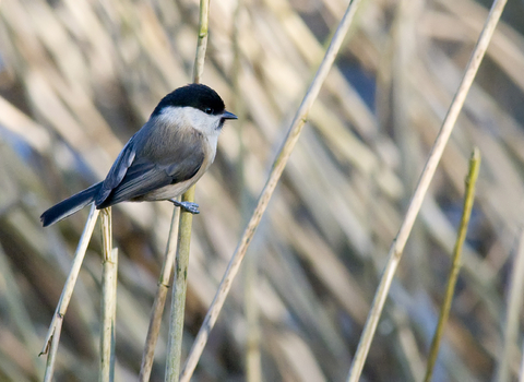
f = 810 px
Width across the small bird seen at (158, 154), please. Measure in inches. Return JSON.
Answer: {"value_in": 2.0}
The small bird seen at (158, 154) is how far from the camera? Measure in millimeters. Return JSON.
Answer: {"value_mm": 408}
